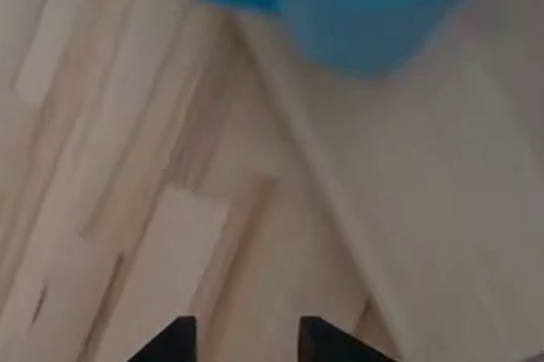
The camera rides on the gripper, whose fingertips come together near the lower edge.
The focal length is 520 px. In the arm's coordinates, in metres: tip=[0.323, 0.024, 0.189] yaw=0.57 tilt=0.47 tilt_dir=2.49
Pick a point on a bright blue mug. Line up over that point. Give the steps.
Bright blue mug: pixel (359, 8)
Going straight down, the gripper lands at: (286, 318)
Error right in the image ≈ 0.031 m
Error up in the image ≈ 0.105 m
Image right, in the arm's axes = (cos(yaw), sin(yaw)) = (cos(0.57), sin(0.57)) = (0.842, 0.540)
Image up, in the arm's axes = (-sin(yaw), cos(yaw)) = (-0.540, 0.842)
Move = error right * image right + error up * image up = 0.031 * (0.842, 0.540) + 0.105 * (-0.540, 0.842) = (-0.031, 0.105) m
Target = tip + move = (0.323, 0.024) + (-0.031, 0.105) = (0.292, 0.129) m
Length of the move = sqrt((-0.031)^2 + 0.105^2) = 0.109 m
Lined up before the move (within 0.02 m)? 0.109 >= 0.02, so no
